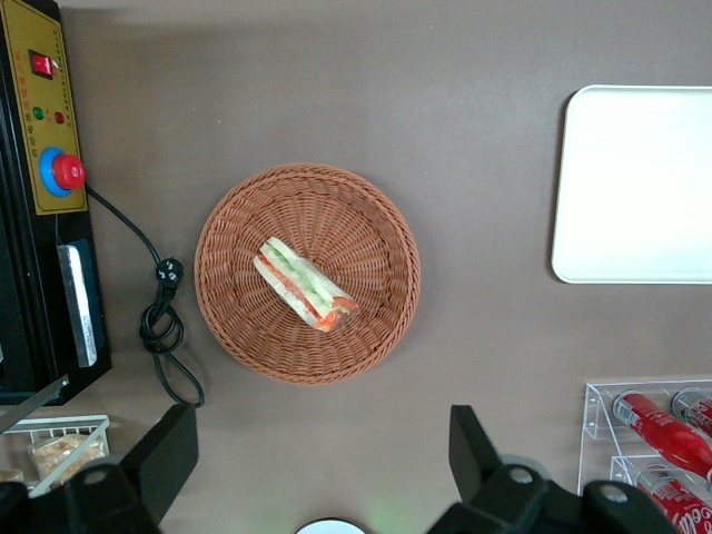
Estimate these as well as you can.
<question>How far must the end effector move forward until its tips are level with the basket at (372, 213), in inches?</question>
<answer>17 inches</answer>
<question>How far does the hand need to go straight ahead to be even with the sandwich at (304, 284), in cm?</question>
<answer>36 centimeters</answer>
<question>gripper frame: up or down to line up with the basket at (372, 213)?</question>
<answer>Up</answer>
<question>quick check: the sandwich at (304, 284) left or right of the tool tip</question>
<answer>Left</answer>
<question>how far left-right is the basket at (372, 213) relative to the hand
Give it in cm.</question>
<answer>3 centimeters right</answer>
